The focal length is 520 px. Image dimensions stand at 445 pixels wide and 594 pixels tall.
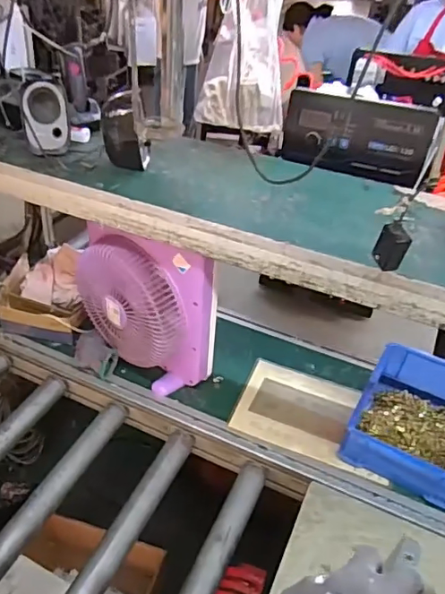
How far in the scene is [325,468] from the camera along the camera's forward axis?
93.0 cm

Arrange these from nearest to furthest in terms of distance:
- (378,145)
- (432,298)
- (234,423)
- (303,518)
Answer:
(432,298), (303,518), (234,423), (378,145)

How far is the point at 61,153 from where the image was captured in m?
0.895

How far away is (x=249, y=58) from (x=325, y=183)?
0.282 m

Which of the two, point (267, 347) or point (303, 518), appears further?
point (267, 347)

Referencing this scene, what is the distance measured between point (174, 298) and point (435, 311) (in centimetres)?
41.6

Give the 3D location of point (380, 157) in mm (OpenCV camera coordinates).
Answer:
(312, -274, 1116)

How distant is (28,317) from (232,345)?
0.467 meters

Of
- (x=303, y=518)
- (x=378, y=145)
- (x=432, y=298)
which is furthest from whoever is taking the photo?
(x=378, y=145)

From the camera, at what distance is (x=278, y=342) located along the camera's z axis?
1158 mm

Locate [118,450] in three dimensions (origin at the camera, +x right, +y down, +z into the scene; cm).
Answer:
(-35.9, 53.1, 171.3)

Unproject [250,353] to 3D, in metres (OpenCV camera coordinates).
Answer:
(0.060, 0.129, 1.160)

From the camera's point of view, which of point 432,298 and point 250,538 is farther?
point 250,538

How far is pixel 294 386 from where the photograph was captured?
1070mm

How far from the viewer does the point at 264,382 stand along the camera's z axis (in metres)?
1.070

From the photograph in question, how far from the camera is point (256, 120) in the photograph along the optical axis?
1.027 m

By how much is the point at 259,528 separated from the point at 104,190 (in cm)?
85.3

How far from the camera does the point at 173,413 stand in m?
0.994

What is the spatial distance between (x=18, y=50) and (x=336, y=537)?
1088 millimetres

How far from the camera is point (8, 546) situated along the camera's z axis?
0.742m

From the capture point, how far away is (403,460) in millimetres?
870

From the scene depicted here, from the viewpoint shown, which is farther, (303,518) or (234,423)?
(234,423)

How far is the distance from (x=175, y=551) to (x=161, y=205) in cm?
104.3
